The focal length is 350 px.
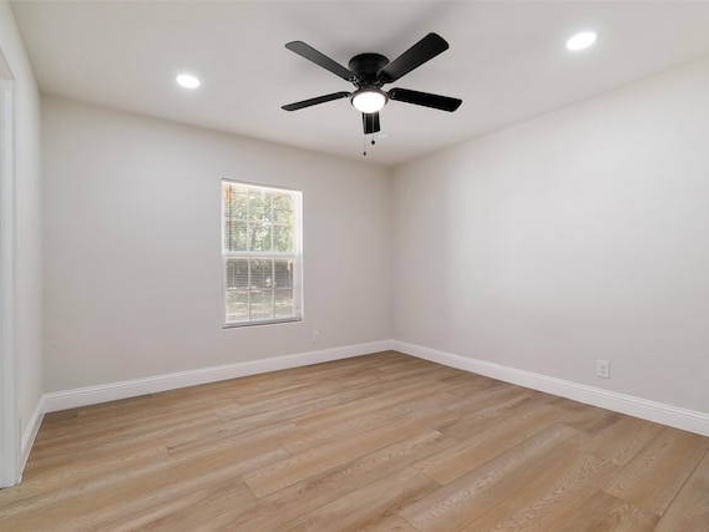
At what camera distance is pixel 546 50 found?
2271 mm

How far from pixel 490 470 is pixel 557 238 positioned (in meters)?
2.13

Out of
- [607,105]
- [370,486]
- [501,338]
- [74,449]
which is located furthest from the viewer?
[501,338]

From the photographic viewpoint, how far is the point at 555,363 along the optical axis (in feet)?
10.3

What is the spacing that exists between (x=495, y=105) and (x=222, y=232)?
289 centimetres

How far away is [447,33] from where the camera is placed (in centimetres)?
212

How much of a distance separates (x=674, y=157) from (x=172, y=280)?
167 inches

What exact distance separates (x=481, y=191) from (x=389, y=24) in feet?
7.24

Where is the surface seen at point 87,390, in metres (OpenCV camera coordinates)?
(-2.25, 1.05, 2.92)

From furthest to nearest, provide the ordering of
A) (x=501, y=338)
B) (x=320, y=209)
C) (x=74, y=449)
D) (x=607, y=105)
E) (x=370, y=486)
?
1. (x=320, y=209)
2. (x=501, y=338)
3. (x=607, y=105)
4. (x=74, y=449)
5. (x=370, y=486)

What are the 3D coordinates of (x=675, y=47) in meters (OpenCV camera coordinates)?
(2.09, -1.42, 2.24)

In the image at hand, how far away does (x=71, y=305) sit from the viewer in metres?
2.89

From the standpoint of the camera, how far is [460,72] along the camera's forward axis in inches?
99.8

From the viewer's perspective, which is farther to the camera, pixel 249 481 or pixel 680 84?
pixel 680 84

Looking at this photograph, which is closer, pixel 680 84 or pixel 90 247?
pixel 680 84

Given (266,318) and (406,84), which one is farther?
(266,318)

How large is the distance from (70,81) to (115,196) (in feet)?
2.95

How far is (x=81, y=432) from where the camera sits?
2.42 meters

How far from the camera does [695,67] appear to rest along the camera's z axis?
2.39 m

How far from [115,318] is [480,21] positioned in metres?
3.57

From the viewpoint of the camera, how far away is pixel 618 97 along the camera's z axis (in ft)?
9.02

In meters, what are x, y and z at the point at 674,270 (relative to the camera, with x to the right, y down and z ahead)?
(2.30, 0.04, 2.48)

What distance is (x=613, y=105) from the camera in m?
2.78
